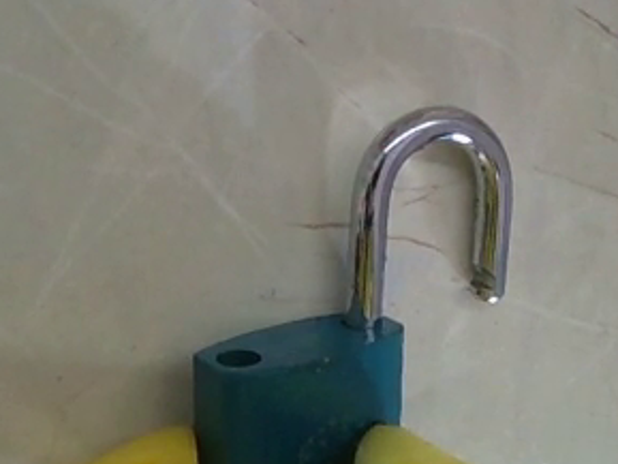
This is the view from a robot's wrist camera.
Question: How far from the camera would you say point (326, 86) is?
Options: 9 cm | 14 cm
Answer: 9 cm

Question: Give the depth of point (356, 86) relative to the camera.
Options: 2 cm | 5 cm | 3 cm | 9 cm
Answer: 9 cm

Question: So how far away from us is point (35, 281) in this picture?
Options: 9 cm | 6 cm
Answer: 9 cm

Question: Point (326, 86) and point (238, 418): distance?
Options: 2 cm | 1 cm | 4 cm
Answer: 4 cm

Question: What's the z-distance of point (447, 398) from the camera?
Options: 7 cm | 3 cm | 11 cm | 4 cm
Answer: 11 cm

